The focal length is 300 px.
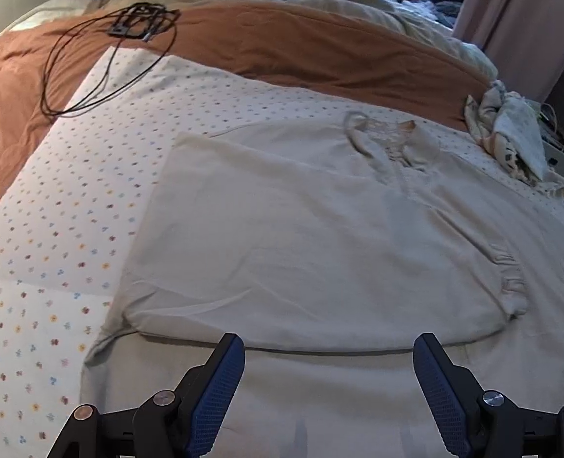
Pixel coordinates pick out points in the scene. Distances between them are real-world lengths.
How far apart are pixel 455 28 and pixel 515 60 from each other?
403 mm

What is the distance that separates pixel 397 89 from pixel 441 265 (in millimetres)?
509

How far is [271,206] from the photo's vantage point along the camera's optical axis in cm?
33.8

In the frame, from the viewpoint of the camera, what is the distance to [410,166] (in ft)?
1.48

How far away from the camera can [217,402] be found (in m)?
0.08

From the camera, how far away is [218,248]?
29.1cm

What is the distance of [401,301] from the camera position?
277mm

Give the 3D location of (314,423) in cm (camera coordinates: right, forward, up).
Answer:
(2.0, 18.8, -14.4)

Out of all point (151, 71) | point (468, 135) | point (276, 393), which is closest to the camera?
point (276, 393)

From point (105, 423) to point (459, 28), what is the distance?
1685 millimetres

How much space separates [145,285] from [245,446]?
15.6cm

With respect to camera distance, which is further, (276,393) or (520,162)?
(520,162)

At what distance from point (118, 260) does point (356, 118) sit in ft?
1.40

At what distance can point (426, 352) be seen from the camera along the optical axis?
0.09 metres

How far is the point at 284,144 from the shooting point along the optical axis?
0.42 meters

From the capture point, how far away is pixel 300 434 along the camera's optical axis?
18.1 cm

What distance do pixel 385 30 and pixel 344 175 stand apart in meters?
0.48

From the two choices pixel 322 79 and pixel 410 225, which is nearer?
pixel 410 225

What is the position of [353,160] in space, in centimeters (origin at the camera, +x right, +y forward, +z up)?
(10.1, 42.0, 10.1)

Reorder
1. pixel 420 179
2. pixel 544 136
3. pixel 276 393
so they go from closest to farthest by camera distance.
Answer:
pixel 276 393 < pixel 420 179 < pixel 544 136

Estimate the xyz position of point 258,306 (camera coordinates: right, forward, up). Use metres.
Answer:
(-0.021, 0.254, -0.067)

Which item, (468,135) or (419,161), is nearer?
(419,161)

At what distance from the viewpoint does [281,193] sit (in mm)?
354
